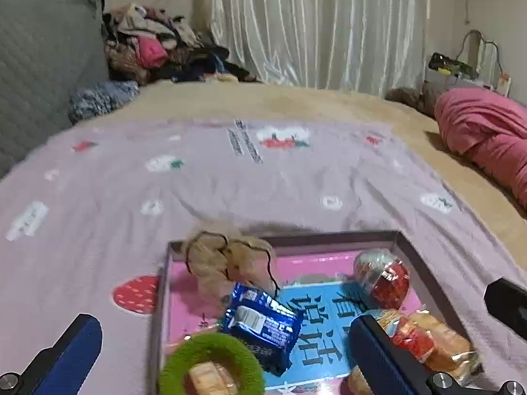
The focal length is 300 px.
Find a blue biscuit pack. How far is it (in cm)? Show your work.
Location: (265, 325)
Opposite edges: (225, 311), (294, 344)
Size in the image = sqrt((294 - 225)^2 + (344 - 311)^2) = 76 px
True size: about 6.8 cm
Depth = focal length * true size / size in the image = 300 * 6.8 / 76 = 26.8 cm
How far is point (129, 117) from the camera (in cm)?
88.4
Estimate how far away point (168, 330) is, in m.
0.268
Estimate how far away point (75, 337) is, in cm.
8.9
